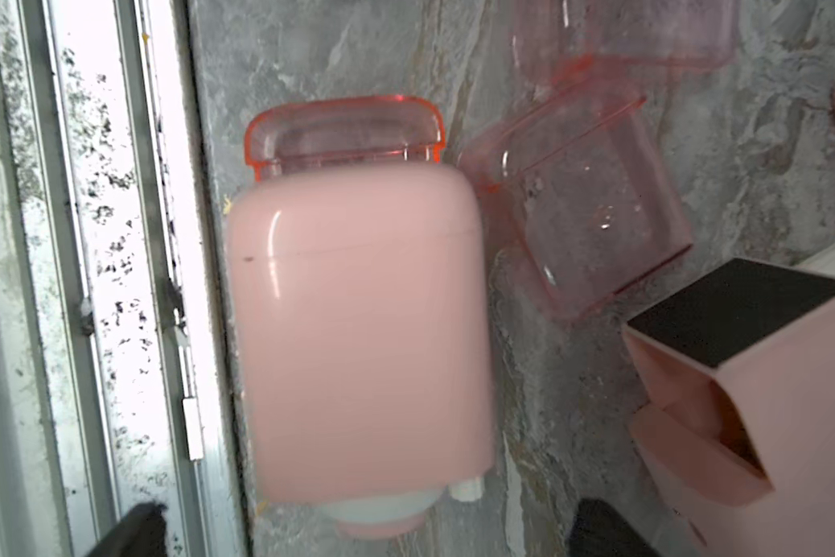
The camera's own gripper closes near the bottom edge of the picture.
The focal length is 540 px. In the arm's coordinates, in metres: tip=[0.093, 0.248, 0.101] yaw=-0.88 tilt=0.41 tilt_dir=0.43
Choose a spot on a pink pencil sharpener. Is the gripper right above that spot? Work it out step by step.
Pink pencil sharpener: pixel (359, 340)
Going straight down, the gripper lands at: (365, 462)
Offset right in the image ~ -0.002 m
Offset up in the image ~ 0.026 m
Image right, in the arm's axes = (cos(yaw), sin(yaw)) = (cos(-0.88), sin(-0.88)) = (0.637, -0.771)
Image up, in the arm's axes = (-sin(yaw), cos(yaw)) = (0.771, 0.637)
Move = offset right * image right + offset up * image up = -0.002 * (0.637, -0.771) + 0.026 * (0.771, 0.637) = (0.019, 0.018) m
Target = tip + move = (0.093, 0.248) + (0.019, 0.018) = (0.112, 0.266) m
Distance to move = sqrt(0.019**2 + 0.018**2) = 0.026 m
Lined up (within 0.02 m)? 0.026 >= 0.02, so no
